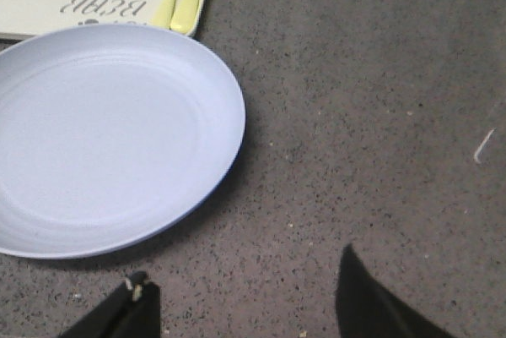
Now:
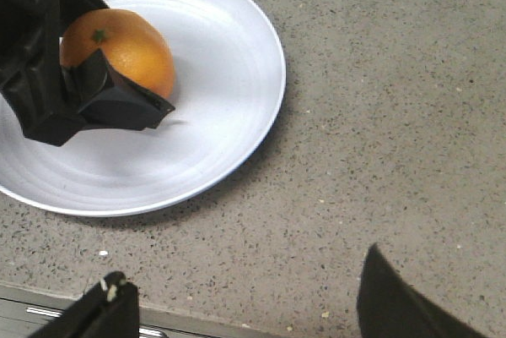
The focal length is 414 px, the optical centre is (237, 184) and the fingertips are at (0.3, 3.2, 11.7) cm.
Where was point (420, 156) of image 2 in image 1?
[380, 176]
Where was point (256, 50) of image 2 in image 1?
[218, 93]
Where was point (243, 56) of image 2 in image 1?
[205, 99]
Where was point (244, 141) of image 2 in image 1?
[211, 175]
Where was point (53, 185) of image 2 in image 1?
[24, 233]
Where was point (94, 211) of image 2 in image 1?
[68, 253]
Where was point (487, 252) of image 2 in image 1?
[453, 259]
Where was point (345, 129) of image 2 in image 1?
[307, 157]
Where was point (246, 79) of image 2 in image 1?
[210, 119]
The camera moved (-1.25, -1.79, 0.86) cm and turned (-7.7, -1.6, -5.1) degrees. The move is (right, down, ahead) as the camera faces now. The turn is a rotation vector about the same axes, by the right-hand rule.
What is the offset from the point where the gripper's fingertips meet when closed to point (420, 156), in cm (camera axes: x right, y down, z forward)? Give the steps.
Match in image 1: (380, 176)
Lens distortion: small
Without the rotation = (380, 176) rotated by (7.7, 1.6, 5.1) degrees = (397, 133)
Disparity in x = 397 - 420 = -23 px
Pixels from centre = 397 - 237 = 160 px
Depth = (focal length * move right - pixels from centre * move ahead) / disparity = (414 * (-1.25) - 160 * 0.86) / (-23) = (-517.5 - 137.6) / (-23) = -655.1 / (-23) = 28.5 cm
Right of the camera = (x - centre x) * depth / focal length = (420 - 237) * 28.5 / 414 = 12.6 cm
Down from the camera = (y - centre y) * depth / focal length = (156 - 184) * 28.5 / 414 = -1.9 cm
Offset = (right, down, depth) - fingertips = (12.6, -1.9, 28.5) - (0.3, 3.2, 11.7) = (12.3, -5.1, 16.8) cm
Between the fingers? no
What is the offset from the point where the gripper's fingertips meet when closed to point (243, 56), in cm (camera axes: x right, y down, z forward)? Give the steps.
Match in image 1: (205, 99)
Lens distortion: small
Without the rotation = (205, 99) rotated by (7.7, 1.6, 5.1) degrees = (226, 37)
Disparity in y = 37 - 56 = -19 px
Pixels from centre = 37 - 184 = -147 px
Depth = (focal length * move down - pixels from centre * move ahead) / disparity = (414 * (-1.79) - (-147) * 0.86) / (-19) = (-741.06 - (-126.42)) / (-19) = -614.64 / (-19) = 32.3 cm
Right of the camera = (x - centre x) * depth / focal length = (243 - 237) * 32.3 / 414 = 0.5 cm
Down from the camera = (y - centre y) * depth / focal length = (56 - 184) * 32.3 / 414 = -10.0 cm
Offset = (right, down, depth) - fingertips = (0.5, -10.0, 32.3) - (0.3, 3.2, 11.7) = (0.2, -13.2, 20.6) cm
Between the fingers? no
